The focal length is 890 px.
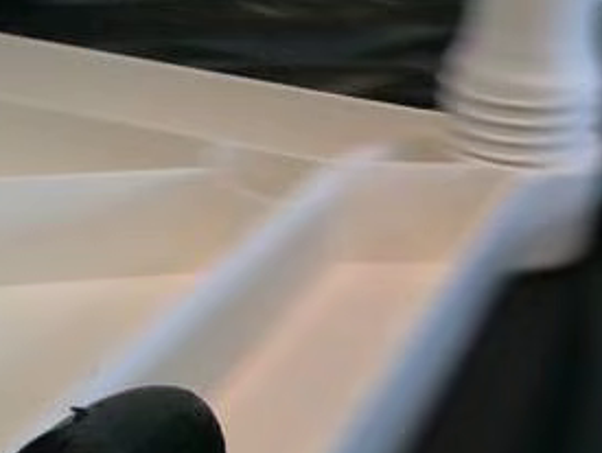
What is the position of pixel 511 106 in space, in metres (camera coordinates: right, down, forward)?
(0.053, -0.030, 0.221)

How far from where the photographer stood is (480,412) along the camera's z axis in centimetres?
19.1

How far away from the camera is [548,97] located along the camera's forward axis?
22.0 cm

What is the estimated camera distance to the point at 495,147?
225 millimetres

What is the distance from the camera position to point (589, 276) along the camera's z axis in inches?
9.67

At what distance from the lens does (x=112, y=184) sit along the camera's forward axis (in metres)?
0.235

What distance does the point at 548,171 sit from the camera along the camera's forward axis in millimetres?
224

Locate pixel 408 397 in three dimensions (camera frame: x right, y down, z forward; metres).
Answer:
(0.023, 0.036, 0.184)

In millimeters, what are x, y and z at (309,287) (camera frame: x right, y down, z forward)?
(2, 16, 221)

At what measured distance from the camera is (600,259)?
0.831 feet

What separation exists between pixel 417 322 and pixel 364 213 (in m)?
0.047

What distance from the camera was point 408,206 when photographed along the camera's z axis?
230 mm

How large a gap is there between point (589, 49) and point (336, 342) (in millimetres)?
103

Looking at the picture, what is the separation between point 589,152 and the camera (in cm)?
23.5
